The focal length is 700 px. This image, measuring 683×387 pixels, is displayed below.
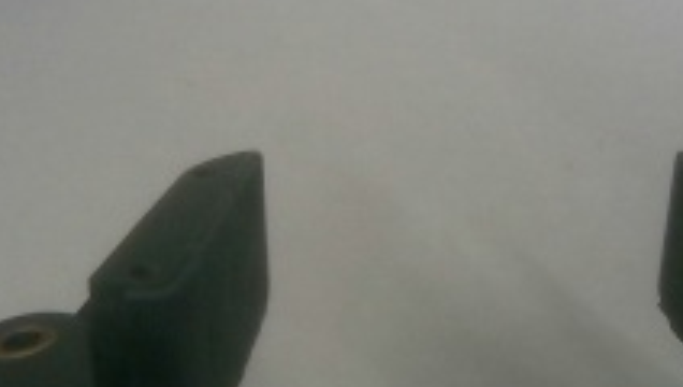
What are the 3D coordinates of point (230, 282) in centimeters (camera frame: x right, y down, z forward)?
(-1.2, 1.0, 8.3)

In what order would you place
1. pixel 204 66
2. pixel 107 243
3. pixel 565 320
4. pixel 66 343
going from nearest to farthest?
pixel 66 343, pixel 565 320, pixel 107 243, pixel 204 66

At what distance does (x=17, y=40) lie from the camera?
195 millimetres

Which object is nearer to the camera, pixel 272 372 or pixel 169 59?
pixel 272 372

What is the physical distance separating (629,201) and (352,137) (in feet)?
0.200

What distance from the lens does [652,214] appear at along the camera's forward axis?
5.32 inches

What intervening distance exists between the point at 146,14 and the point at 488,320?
0.124 metres

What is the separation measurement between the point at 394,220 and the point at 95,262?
6.3 cm

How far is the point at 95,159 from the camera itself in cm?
16.7

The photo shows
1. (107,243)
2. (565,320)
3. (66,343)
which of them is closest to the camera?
(66,343)

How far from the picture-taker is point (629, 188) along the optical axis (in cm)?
13.9

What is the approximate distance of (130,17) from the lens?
19.3cm

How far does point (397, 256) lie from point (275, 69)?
2.40 inches

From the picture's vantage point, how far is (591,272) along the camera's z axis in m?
0.131

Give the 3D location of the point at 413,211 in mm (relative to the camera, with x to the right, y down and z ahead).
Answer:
(15, 4, 145)

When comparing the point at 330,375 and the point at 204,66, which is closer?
the point at 330,375

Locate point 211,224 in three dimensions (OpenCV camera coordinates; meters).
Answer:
(-0.014, 0.003, 0.080)

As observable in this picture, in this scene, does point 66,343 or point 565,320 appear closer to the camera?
point 66,343

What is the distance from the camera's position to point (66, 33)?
0.633 ft

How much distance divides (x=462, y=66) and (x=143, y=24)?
87mm

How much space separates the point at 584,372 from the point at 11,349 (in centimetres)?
9.2

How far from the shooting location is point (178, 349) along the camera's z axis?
6.9 cm

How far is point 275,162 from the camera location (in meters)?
0.158
